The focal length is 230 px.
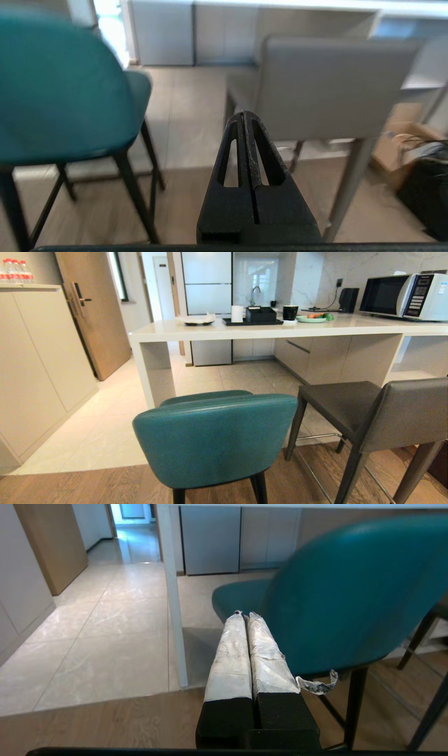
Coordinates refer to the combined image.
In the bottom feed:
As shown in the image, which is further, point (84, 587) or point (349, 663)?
point (84, 587)

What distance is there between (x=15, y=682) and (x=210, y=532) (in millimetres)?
2061

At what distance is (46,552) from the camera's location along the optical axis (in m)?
2.027

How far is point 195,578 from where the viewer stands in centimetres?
254.5

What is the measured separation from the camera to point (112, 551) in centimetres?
343.0

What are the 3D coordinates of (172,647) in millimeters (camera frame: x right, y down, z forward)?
(-345, 102, 1474)

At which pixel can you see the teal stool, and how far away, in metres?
(343, 591), 0.326 metres

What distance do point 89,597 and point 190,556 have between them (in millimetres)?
1103

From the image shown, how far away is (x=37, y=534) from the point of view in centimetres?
190.6

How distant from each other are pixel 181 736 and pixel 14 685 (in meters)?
0.961

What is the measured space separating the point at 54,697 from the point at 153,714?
1.703 feet

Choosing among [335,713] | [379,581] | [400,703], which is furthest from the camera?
[400,703]

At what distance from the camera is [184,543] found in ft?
8.006

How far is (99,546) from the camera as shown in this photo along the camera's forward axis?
143.77 inches

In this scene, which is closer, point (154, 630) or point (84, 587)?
point (154, 630)

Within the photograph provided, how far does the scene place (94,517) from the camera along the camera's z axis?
12.777 feet

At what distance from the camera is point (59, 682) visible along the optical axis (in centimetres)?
119.1

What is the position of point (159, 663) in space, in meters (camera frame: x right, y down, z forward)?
(-0.387, 0.191, 1.334)
